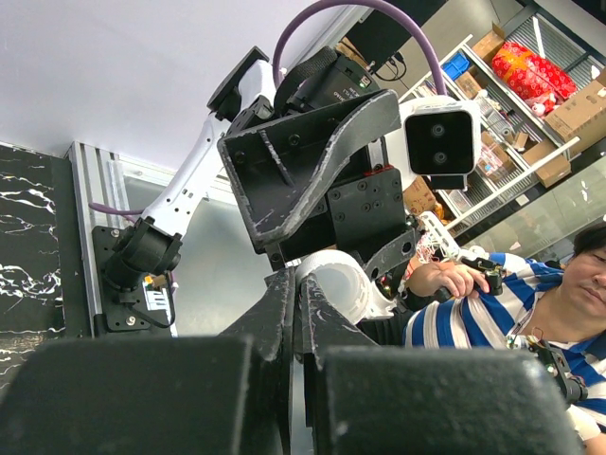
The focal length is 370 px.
Is it more than 140 cm from the camera to the point at (x=497, y=146)? (yes/no) -> yes
the point at (x=555, y=135) further from lens than the point at (x=164, y=154)
(yes/no) -> yes
Which of the point at (x=112, y=421) and the point at (x=114, y=43) is at the greater distance from the camera? -> the point at (x=114, y=43)
depth from camera for the point at (x=237, y=425)
Give it in cm. -> about 3.3 cm
Along the viewing direction, how far away is the point at (x=240, y=193)? Give it in cm. -> about 16.8 cm
If you stretched a string from the point at (x=164, y=154) straight to the point at (x=555, y=135), how long would it be? Give it in cm. -> about 335.4 cm
